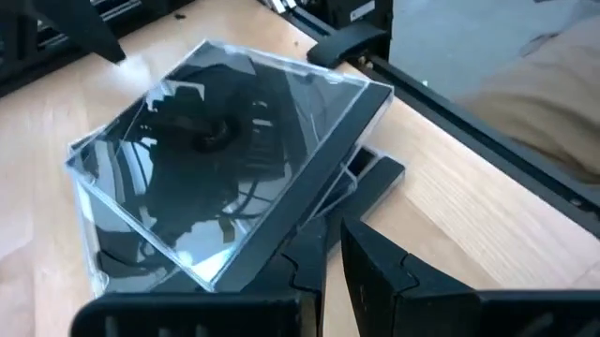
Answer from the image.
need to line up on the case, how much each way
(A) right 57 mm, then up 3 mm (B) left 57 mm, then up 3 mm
B

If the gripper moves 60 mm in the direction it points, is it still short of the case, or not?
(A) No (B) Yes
A

